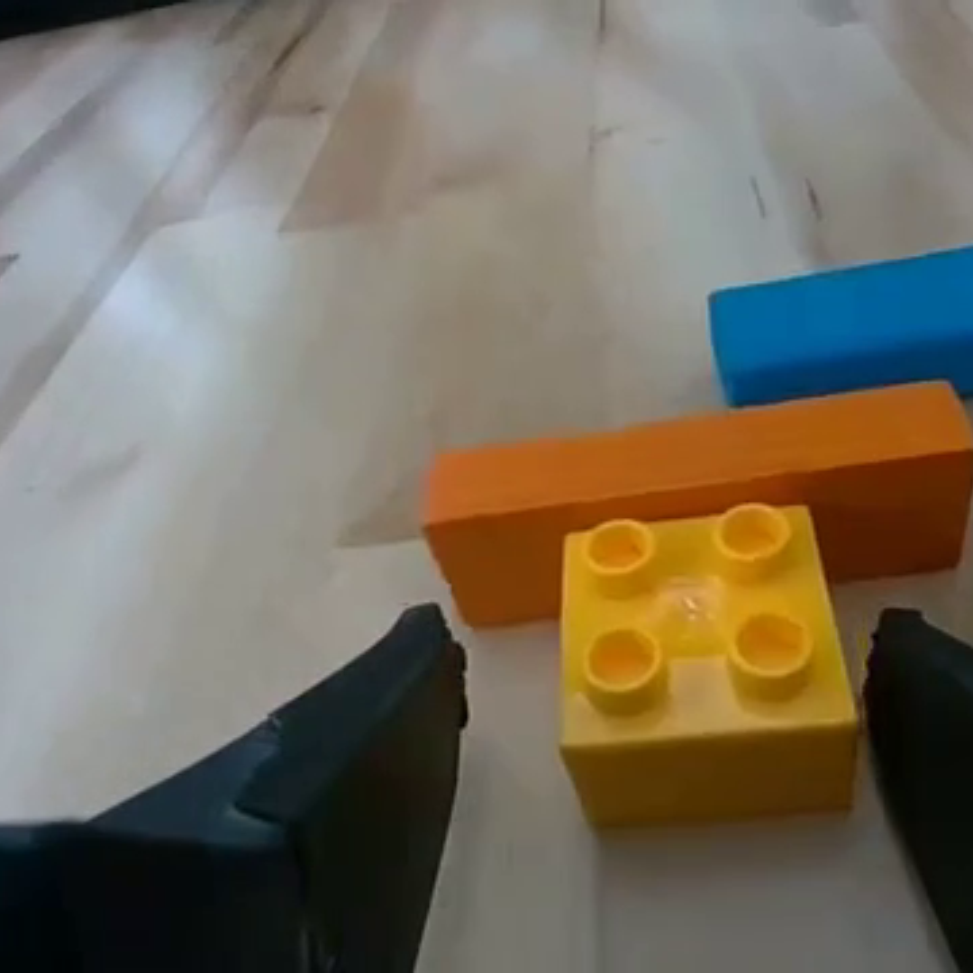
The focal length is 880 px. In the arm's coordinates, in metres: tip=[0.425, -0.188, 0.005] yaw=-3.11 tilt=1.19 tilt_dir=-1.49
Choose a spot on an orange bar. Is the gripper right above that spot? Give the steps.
Orange bar: pixel (704, 501)
Spot straight below the gripper: (669, 647)
Error right in the image ≈ 0.006 m
Error up in the image ≈ 0.016 m
Image right, in the arm's axes = (cos(yaw), sin(yaw)) = (cos(-3.11), sin(-3.11)) = (-1.000, -0.032)
Image up, in the arm's axes = (-sin(yaw), cos(yaw)) = (0.032, -1.000)
Move = error right × image right + error up × image up = 0.006 × (-1.000, -0.032) + 0.016 × (0.032, -1.000) = (-0.005, -0.016) m
Target = tip + move = (0.425, -0.188) + (-0.005, -0.016) = (0.420, -0.204) m
Distance to move = √((-0.005)² + (-0.016)²) = 0.017 m
Lined up (within 0.02 m)? 0.017 < 0.02, so yes
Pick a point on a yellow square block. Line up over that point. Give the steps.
Yellow square block: pixel (704, 663)
Spot straight below the gripper: (669, 647)
Error right in the image ≈ 0.004 m
Error up in the image ≈ -0.009 m
Image right, in the arm's axes = (cos(yaw), sin(yaw)) = (cos(-3.11), sin(-3.11)) = (-1.000, -0.032)
Image up, in the arm's axes = (-sin(yaw), cos(yaw)) = (0.032, -1.000)
Move = error right × image right + error up × image up = 0.004 × (-1.000, -0.032) + (-0.009) × (0.032, -1.000) = (-0.004, 0.009) m
Target = tip + move = (0.425, -0.188) + (-0.004, 0.009) = (0.421, -0.179) m
Distance to move = √((-0.004)² + 0.009²) = 0.010 m
Lined up already (within 0.02 m)? 0.010 < 0.02, so yes
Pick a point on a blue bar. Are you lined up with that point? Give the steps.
Blue bar: pixel (958, 304)
Spot straight below the gripper: (669, 647)
Error right in the image ≈ 0.051 m
Error up in the image ≈ 0.058 m
Image right, in the arm's axes = (cos(yaw), sin(yaw)) = (cos(-3.11), sin(-3.11)) = (-1.000, -0.032)
Image up, in the arm's axes = (-sin(yaw), cos(yaw)) = (0.032, -1.000)
Move = error right × image right + error up × image up = 0.051 × (-1.000, -0.032) + 0.058 × (0.032, -1.000) = (-0.049, -0.060) m
Target = tip + move = (0.425, -0.188) + (-0.049, -0.060) = (0.376, -0.248) m
Distance to move = √((-0.049)² + (-0.060)²) = 0.077 m
Lined up (within 0.02 m)? 0.077 ≥ 0.02, so no
